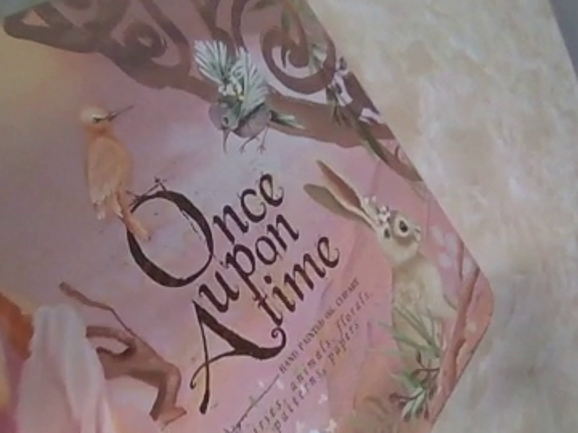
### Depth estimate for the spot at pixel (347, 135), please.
23.4 centimeters

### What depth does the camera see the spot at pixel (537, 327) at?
43.5 centimeters

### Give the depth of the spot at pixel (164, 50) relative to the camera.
19.4 centimeters

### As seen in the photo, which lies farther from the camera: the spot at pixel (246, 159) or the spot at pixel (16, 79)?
the spot at pixel (246, 159)

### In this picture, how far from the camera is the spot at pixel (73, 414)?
14.6 centimeters

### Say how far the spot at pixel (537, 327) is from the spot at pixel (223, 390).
32.7 centimeters

